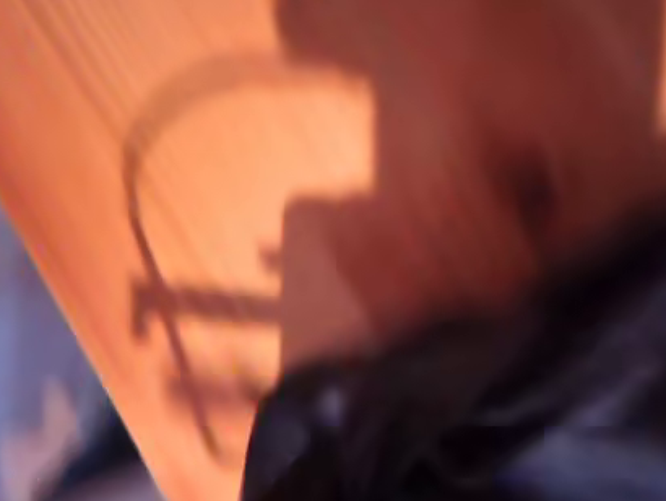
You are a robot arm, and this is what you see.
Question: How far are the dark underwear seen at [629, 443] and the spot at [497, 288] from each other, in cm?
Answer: ~4.9 cm

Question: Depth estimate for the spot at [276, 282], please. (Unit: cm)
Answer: ~21.1 cm

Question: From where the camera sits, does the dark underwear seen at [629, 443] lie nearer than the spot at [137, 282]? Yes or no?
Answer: Yes

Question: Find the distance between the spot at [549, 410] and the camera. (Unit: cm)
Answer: ~18.2 cm

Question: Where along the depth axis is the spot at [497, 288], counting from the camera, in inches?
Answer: ~7.5 in

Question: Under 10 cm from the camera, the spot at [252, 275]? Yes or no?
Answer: No

